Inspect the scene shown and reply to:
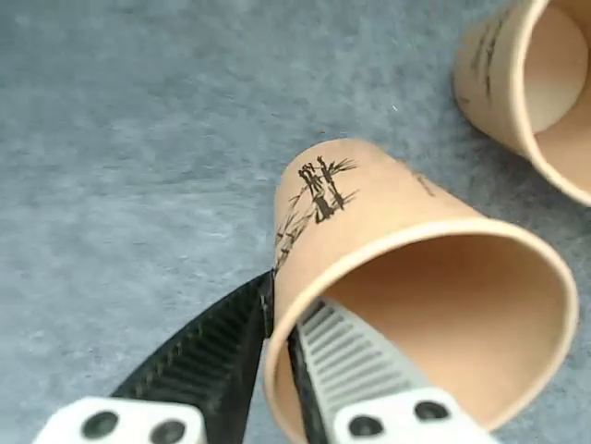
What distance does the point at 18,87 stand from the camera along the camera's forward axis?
0.633 feet

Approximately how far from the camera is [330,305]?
11.4cm

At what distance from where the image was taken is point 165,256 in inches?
8.53

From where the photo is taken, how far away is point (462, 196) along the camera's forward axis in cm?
19.4

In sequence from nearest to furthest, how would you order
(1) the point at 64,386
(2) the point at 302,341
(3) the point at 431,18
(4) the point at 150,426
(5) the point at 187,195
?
1. (4) the point at 150,426
2. (2) the point at 302,341
3. (3) the point at 431,18
4. (5) the point at 187,195
5. (1) the point at 64,386

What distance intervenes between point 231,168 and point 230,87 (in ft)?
0.120

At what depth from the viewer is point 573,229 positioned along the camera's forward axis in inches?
7.65

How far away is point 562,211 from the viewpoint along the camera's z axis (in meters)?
0.192

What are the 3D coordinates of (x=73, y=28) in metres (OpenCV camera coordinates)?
(-0.096, -0.084, 0.182)

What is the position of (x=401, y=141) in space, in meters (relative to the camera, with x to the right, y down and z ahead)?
(0.048, -0.035, 0.187)

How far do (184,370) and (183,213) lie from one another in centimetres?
12.6

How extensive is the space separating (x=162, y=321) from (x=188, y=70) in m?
0.132

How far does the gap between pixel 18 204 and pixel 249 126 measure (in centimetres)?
12.7

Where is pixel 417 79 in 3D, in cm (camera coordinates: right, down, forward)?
(5.2, -6.0, 17.8)

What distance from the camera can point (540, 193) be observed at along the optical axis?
0.190 metres

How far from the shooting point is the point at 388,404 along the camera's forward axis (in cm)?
7.7

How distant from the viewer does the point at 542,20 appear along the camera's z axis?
16.5 centimetres

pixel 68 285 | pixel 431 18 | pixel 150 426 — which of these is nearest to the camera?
pixel 150 426

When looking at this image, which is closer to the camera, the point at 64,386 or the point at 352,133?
the point at 352,133

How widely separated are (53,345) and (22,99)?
13.7 cm

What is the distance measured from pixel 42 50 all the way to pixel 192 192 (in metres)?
0.090

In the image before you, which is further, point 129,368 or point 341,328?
point 129,368

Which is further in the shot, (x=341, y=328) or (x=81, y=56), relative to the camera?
(x=81, y=56)
